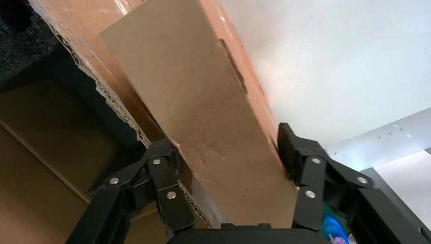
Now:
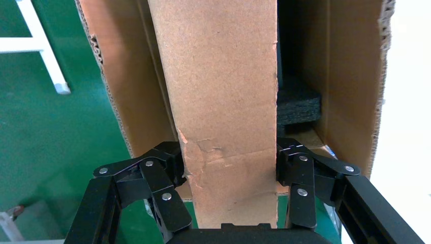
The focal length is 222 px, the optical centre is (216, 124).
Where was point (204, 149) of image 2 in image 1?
moved
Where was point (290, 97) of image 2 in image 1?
hidden
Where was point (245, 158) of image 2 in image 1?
moved
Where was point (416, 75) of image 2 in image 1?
[310, 77]
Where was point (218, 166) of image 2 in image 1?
moved
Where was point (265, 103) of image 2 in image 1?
moved
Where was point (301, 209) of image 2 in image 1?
on the gripper
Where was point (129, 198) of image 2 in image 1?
on the gripper
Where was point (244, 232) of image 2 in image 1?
on the gripper
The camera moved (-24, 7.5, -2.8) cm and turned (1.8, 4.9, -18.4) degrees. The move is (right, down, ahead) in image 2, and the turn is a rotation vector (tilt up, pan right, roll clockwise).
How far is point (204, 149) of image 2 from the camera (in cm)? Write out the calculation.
In image 1: it moved, so can't triangulate
Depth ~ 12.4 cm
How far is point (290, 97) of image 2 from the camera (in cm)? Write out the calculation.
In image 1: hidden, so can't triangulate
Depth ~ 40.8 cm
